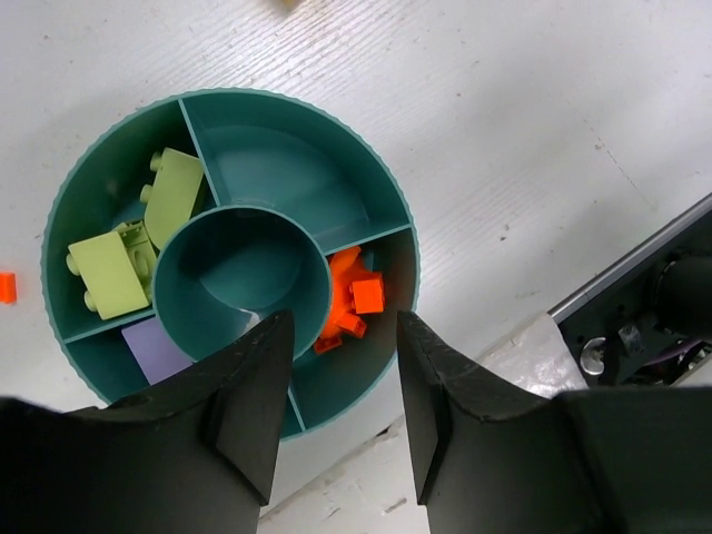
What's the distance from the claw tips to the tiny orange plastic brick at [8, 289] in cm?
20.7 cm
